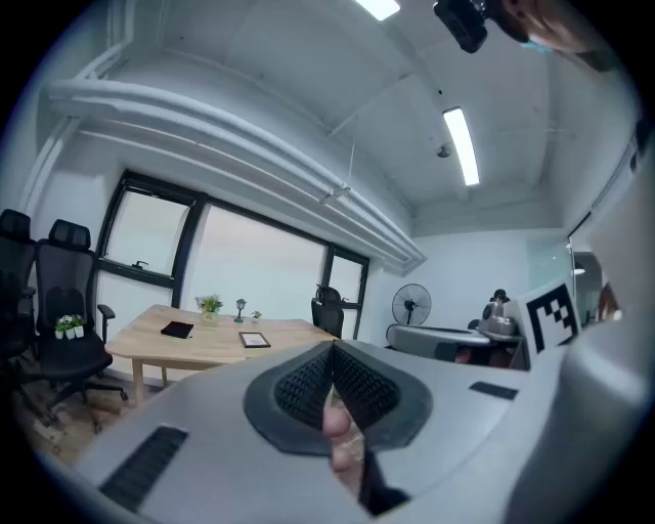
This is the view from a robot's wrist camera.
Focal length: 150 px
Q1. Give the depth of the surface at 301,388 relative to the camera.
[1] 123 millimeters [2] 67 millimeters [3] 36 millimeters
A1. [2]

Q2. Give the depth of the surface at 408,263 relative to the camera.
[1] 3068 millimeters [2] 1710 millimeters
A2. [1]

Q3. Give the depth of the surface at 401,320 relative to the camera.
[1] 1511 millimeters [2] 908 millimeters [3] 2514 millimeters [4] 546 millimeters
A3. [3]

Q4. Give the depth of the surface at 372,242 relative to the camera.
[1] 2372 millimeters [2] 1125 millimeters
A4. [1]

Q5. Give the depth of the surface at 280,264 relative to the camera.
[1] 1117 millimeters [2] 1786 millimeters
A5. [2]

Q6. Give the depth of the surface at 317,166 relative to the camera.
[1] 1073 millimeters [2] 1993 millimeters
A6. [1]

